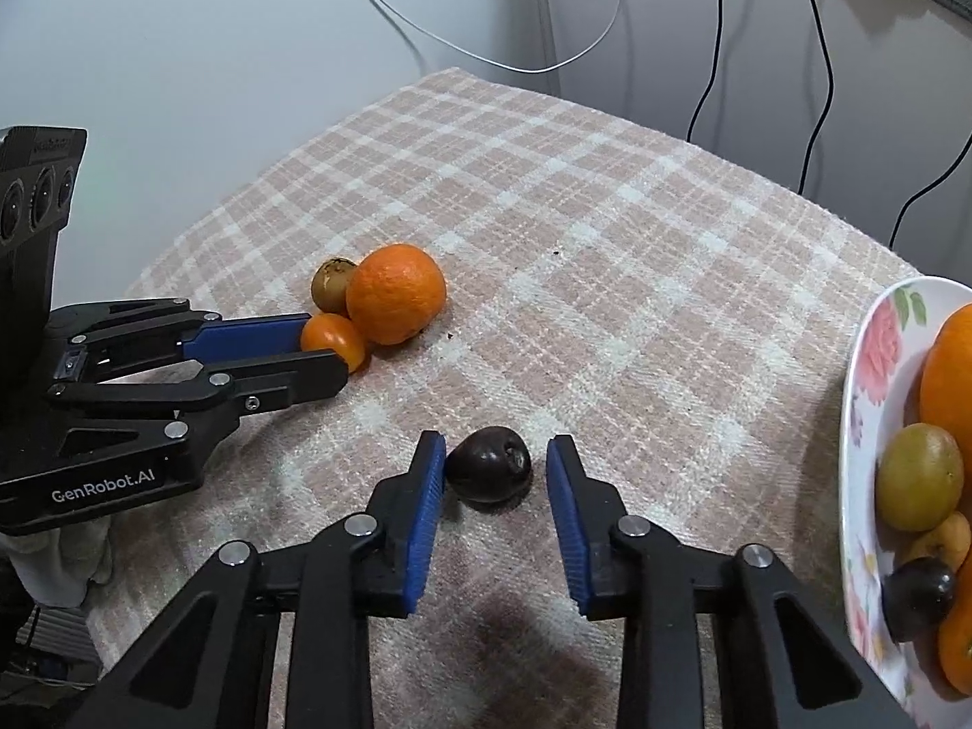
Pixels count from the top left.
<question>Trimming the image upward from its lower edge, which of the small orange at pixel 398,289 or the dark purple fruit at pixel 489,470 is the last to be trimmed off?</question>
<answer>the small orange</answer>
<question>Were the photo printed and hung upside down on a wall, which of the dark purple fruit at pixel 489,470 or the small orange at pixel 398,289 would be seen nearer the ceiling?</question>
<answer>the dark purple fruit</answer>
